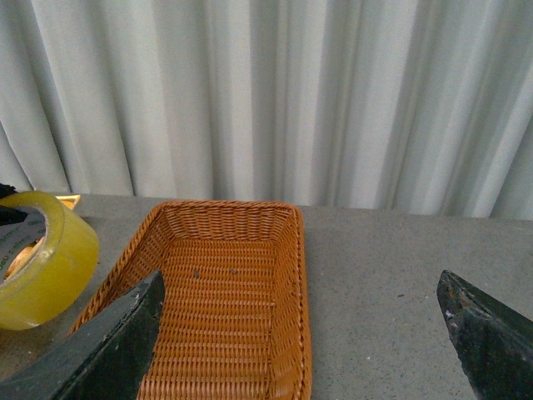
Would the tape be on the left or right hand side of a person facing the camera head-on?
right
Is 'go right' good advice for getting the gripper to the tape, judging by the camera view?
no
